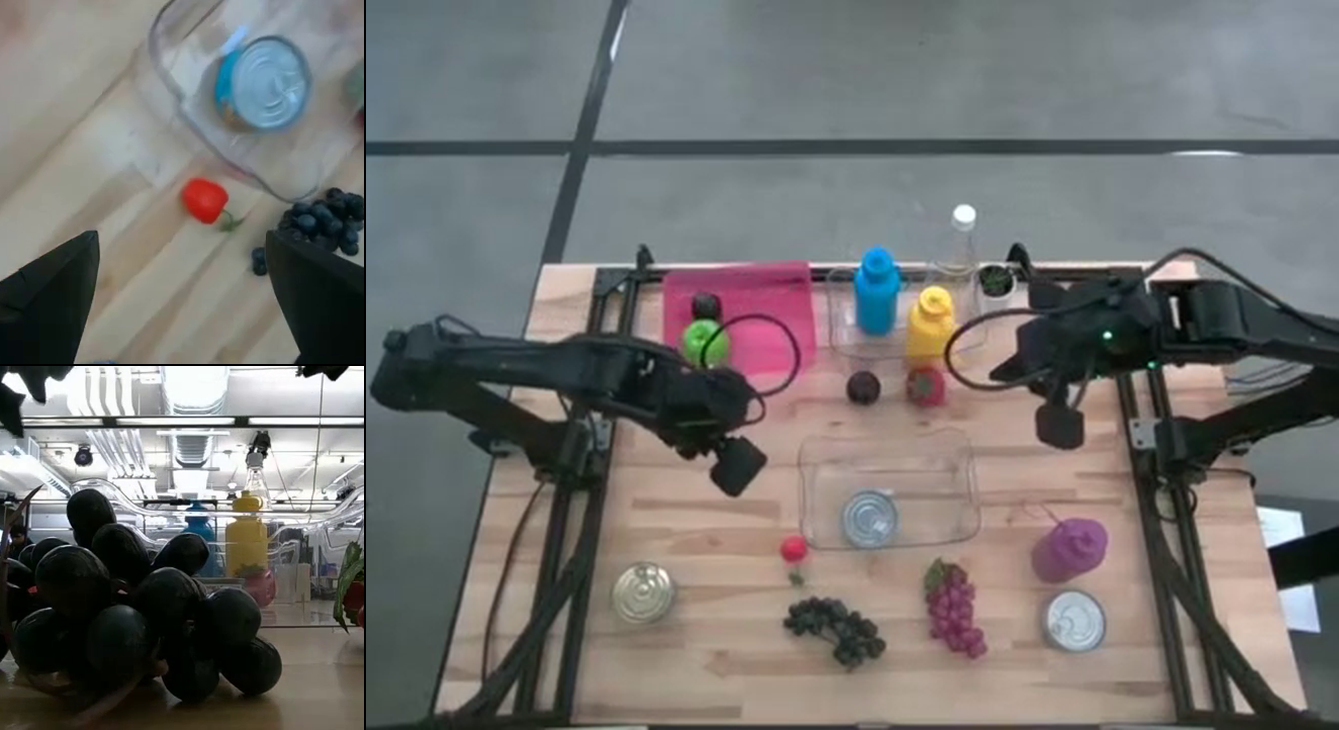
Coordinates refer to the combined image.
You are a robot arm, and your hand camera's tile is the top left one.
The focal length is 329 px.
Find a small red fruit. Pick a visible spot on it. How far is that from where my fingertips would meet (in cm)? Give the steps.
Where the fingertips would meet: pixel (185, 242), depth ≈ 11.0 cm
Small red fruit: pixel (205, 198), depth ≈ 30.2 cm
Forward = object depth − fingertip depth = 30.2 − 11.0 = 19.2 cm
Right of the fingertips ≈ 3.6 cm
Down from the fingertips ≈ -0.7 cm
Distance = √(forward² + right² + down²) = √(19.2² + 3.6² + (-0.7)²) = 19.5 cm
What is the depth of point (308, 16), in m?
0.345
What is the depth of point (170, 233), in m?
0.325
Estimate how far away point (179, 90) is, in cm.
31.2
